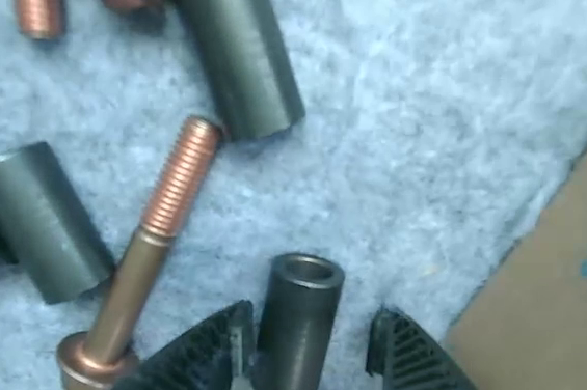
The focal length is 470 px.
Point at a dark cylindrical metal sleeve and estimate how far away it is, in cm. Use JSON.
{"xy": [305, 284], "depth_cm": 10.4}
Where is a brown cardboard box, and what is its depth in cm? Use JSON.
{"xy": [527, 341], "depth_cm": 9.5}
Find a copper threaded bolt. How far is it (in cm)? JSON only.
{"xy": [96, 357], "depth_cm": 11.7}
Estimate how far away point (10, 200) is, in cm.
9.9
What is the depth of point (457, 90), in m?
0.103
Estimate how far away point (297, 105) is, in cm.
9.5
